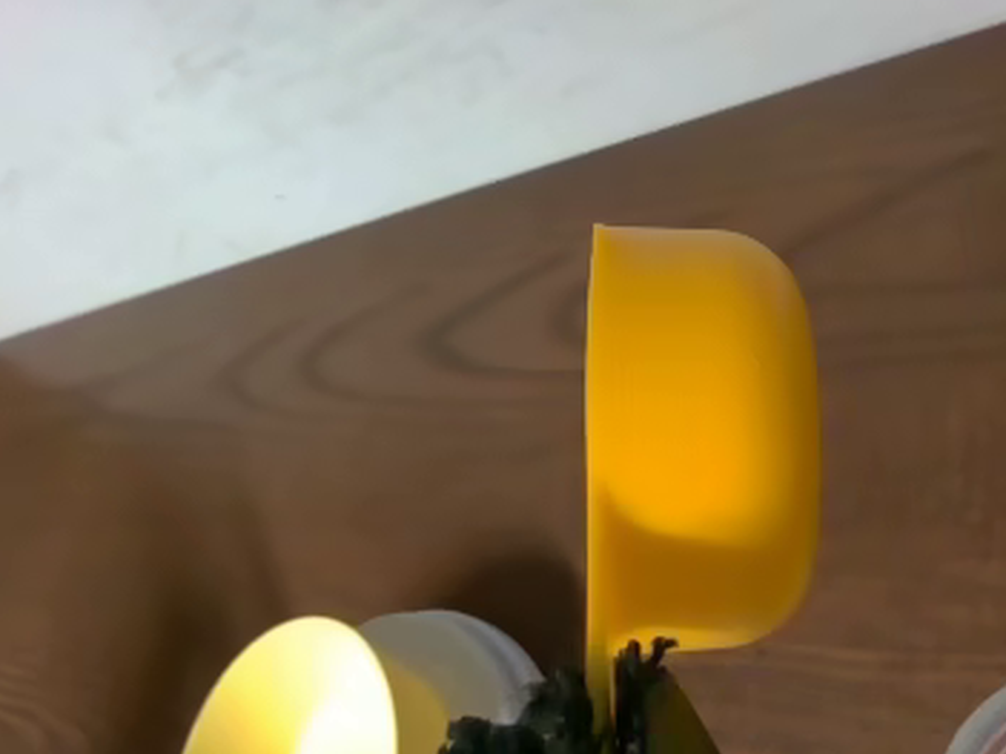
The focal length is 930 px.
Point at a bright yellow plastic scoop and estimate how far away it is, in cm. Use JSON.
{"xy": [697, 325], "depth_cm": 10.4}
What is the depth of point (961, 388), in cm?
33.4
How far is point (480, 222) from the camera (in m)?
0.544
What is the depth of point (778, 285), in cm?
10.9
